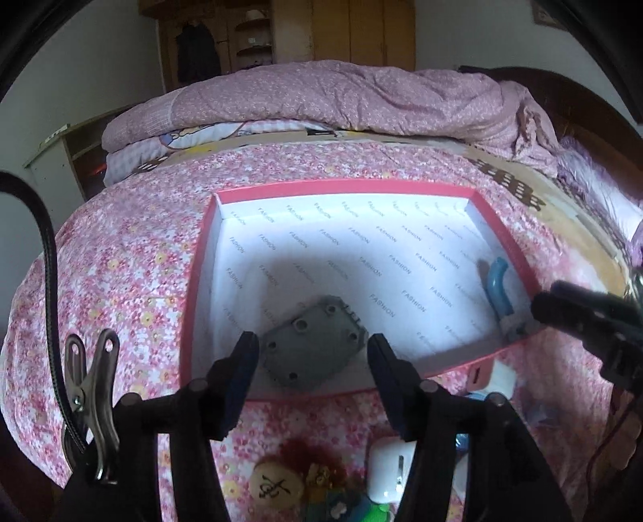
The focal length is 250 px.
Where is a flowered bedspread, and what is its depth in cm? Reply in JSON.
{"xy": [120, 261], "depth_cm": 19.7}
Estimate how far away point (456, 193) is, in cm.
22.9
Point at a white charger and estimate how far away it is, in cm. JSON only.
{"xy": [388, 467], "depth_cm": 9.6}
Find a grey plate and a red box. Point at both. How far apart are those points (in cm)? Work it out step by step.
Grey plate: pixel (315, 341), depth ≈ 15.2 cm
Red box: pixel (193, 281), depth ≈ 15.0 cm
Difference across the image ≈ 9.0 cm
Depth difference = 15.2 - 15.0 = 0.2 cm
Distance = √(difference across the image² + depth difference²) = √(9.0² + 0.2²) = 9.0 cm
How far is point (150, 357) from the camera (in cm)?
14.6
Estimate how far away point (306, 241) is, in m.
0.207
